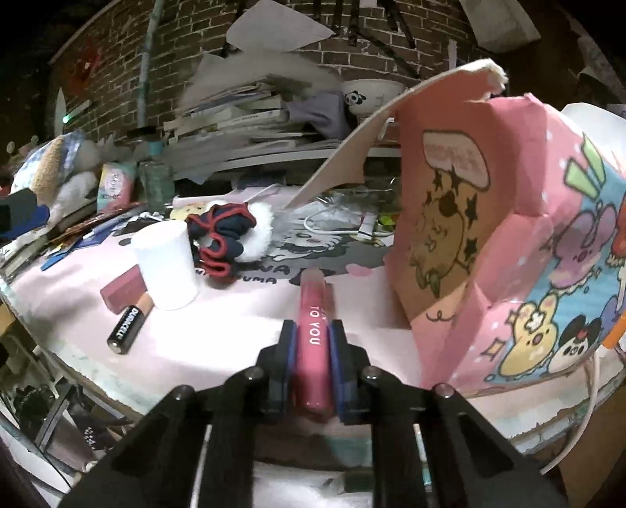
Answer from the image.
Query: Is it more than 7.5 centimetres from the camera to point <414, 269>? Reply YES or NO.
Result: YES.
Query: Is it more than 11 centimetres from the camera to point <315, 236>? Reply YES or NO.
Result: YES.
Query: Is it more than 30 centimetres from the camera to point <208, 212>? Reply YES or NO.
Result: NO.
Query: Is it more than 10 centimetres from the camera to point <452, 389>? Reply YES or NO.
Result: NO.
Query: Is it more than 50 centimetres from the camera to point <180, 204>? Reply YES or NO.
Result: NO.
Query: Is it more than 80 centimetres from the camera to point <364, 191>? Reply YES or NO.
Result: NO.
